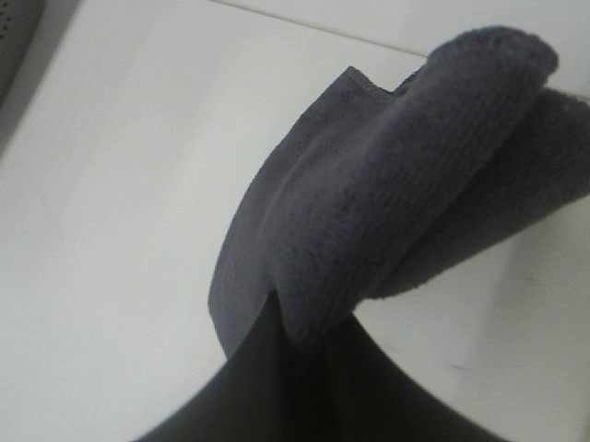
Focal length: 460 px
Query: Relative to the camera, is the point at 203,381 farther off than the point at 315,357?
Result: Yes
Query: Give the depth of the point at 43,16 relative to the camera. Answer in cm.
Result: The depth is 51.0 cm.
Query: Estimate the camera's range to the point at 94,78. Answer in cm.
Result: The point at 94,78 sits about 47.9 cm away.
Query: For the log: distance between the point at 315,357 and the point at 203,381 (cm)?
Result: Roughly 33.3 cm in a straight line.
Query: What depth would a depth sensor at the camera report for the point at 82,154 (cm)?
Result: Around 46.6 cm.
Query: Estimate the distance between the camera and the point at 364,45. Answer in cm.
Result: 41.7 cm from the camera.
